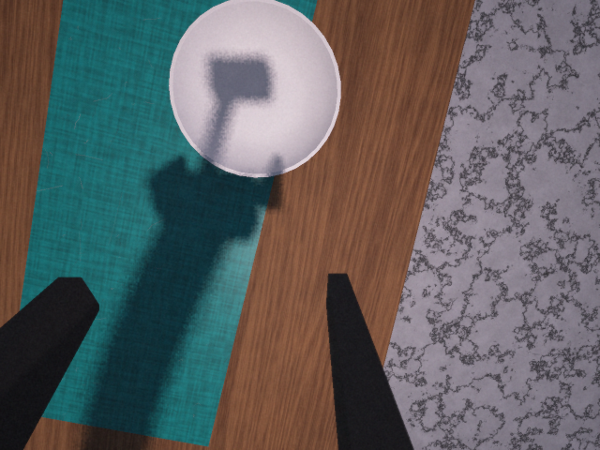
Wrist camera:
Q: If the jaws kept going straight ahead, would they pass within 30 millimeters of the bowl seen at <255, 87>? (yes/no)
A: Yes
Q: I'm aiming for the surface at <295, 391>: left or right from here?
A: right
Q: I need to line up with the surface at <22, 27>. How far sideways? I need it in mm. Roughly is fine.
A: left by 213
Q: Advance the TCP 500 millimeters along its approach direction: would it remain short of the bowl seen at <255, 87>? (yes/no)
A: No
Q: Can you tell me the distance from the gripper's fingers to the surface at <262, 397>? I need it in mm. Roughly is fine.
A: 290
